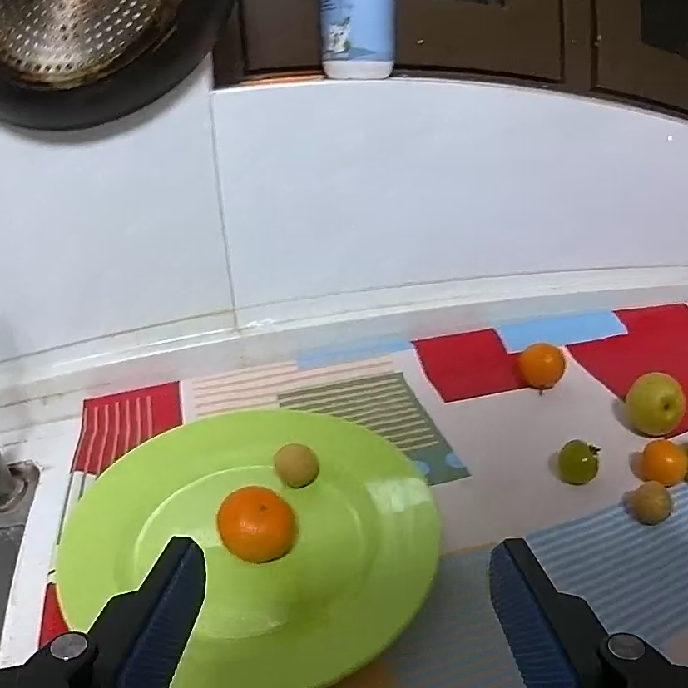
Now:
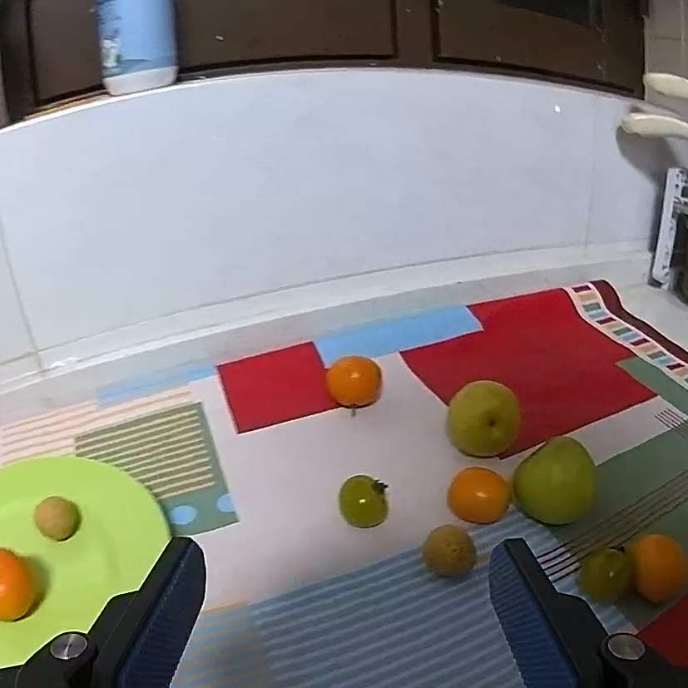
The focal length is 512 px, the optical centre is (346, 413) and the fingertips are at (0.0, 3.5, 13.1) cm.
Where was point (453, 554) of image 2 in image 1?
[659, 504]
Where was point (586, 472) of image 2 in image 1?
out of view
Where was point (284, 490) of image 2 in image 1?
[501, 451]
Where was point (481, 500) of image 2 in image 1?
[669, 464]
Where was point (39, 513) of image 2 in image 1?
[280, 459]
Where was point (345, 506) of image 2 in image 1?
[561, 465]
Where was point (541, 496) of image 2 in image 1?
out of view
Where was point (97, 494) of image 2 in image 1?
[335, 444]
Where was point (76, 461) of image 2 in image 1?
[299, 414]
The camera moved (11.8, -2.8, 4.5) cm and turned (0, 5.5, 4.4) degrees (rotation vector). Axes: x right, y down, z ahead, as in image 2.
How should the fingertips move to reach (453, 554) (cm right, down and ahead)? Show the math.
Match in image 1: (659, 504)
Lens distortion: too large to triangulate
Depth by eye ≈ 24.6 cm
Right of the camera ≈ 5.3 cm
Down from the camera ≈ 7.1 cm
Offset = (right, down, depth) - fingertips = (5.3, 7.1, 24.6) - (0.0, 3.5, 13.1) = (5.3, 3.6, 11.5) cm
Between the fingers? no
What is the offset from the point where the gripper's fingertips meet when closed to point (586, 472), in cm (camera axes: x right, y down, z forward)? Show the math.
Match in image 1: out of view, so can't triangulate
Depth by eye ≈ 26.1 cm
Right of the camera ≈ 13.3 cm
Down from the camera ≈ 3.3 cm
Offset = (right, down, depth) - fingertips = (13.3, 3.3, 26.1) - (0.0, 3.5, 13.1) = (13.3, -0.2, 13.0) cm
Between the fingers? no
